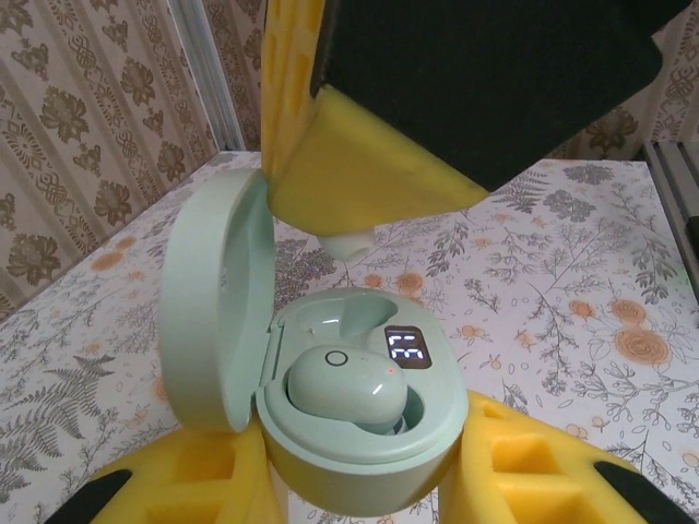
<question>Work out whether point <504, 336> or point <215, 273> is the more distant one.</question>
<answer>point <504, 336></answer>
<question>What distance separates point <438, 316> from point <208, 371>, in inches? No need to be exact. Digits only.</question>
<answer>14</answer>
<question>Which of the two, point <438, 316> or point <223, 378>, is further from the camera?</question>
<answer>point <438, 316></answer>
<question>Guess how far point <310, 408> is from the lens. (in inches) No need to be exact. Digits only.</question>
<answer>3</answer>
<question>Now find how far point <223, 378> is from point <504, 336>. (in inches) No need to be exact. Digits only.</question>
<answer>14</answer>
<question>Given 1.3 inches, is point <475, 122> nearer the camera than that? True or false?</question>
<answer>False</answer>
